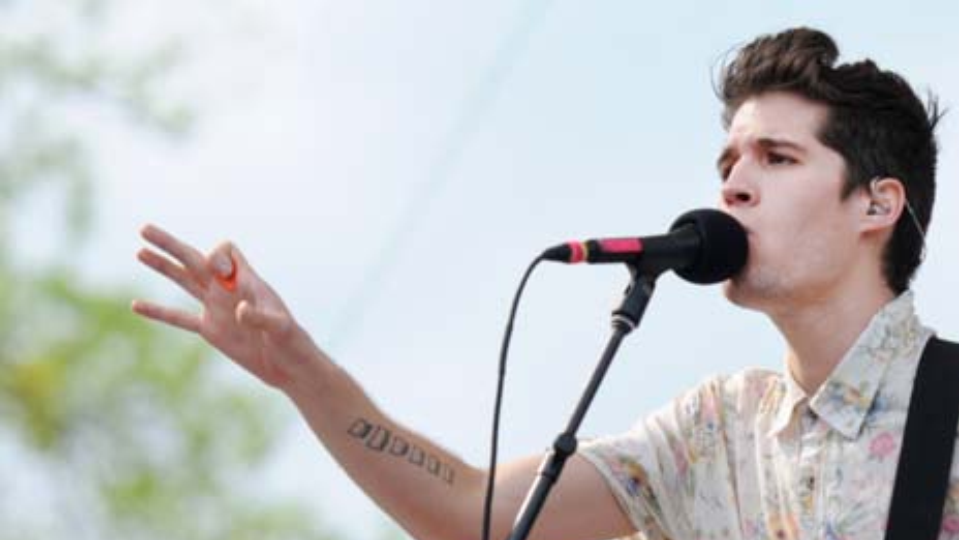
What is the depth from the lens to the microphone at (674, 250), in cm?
670.7
